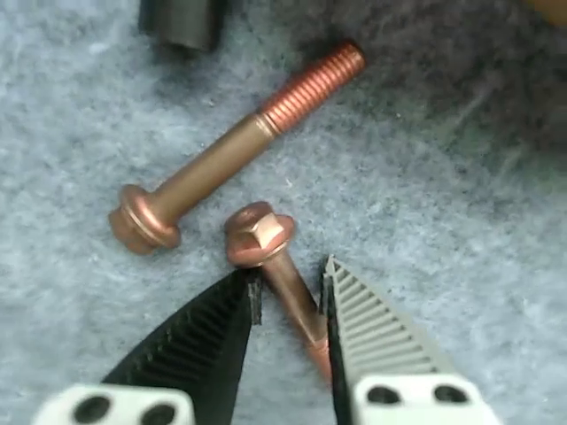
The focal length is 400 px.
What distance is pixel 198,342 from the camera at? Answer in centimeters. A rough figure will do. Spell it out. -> Nine centimetres.
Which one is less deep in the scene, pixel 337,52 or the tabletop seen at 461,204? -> Pixel 337,52.
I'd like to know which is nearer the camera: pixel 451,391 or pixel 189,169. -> Pixel 451,391.
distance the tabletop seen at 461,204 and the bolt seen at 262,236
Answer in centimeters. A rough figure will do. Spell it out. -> Six centimetres.
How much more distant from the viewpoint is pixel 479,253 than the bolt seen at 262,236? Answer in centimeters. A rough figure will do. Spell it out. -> Two centimetres.
